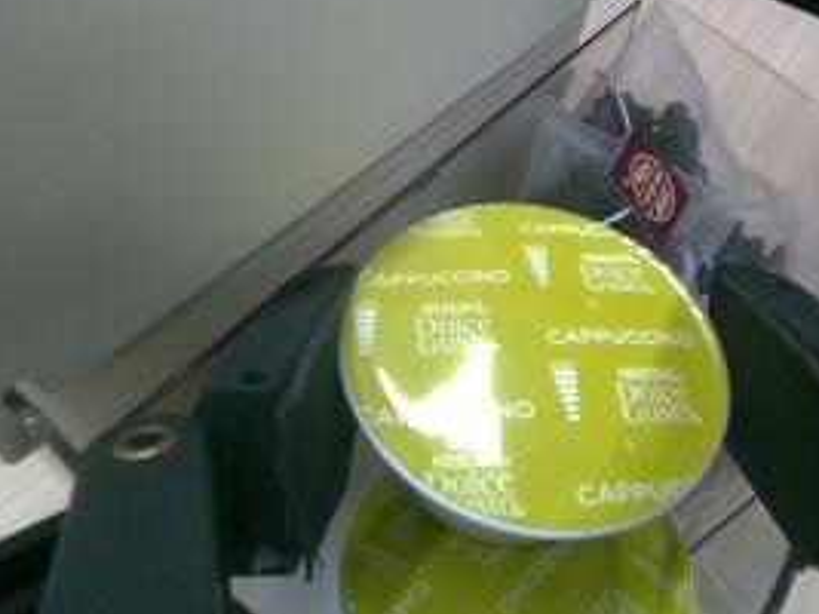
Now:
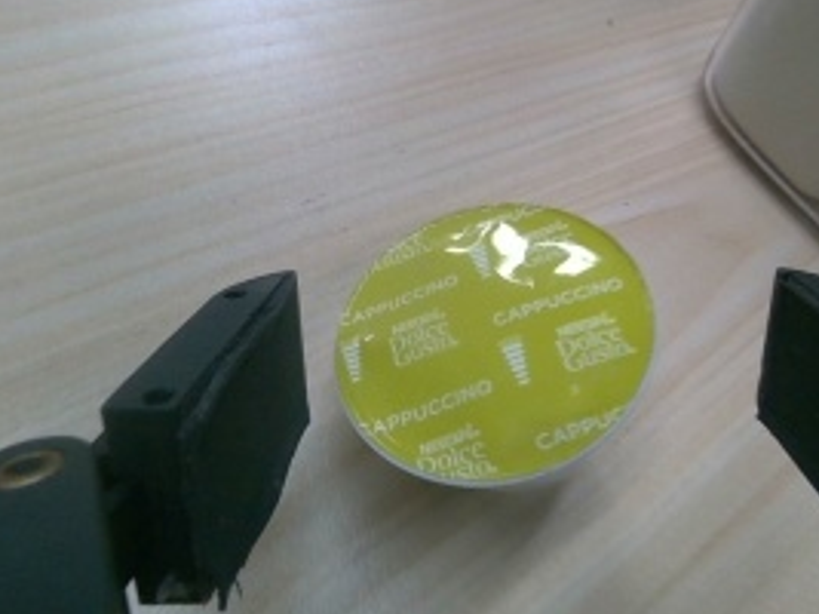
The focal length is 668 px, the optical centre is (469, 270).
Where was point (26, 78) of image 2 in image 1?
out of view
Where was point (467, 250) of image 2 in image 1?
moved
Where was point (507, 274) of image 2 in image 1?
moved
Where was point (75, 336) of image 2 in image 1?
out of view
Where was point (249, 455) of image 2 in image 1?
on the gripper
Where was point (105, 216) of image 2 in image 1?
out of view
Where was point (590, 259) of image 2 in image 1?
moved
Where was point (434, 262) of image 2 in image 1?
moved
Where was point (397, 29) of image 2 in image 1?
out of view
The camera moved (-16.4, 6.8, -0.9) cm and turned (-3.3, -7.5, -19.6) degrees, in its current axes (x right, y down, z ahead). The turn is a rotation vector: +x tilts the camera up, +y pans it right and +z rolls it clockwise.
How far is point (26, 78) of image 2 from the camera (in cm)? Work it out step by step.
In image 1: out of view, so can't triangulate
Depth by eye ≈ 16.4 cm
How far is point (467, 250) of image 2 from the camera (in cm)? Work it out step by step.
In image 1: it moved, so can't triangulate
Depth by eye ≈ 12.5 cm
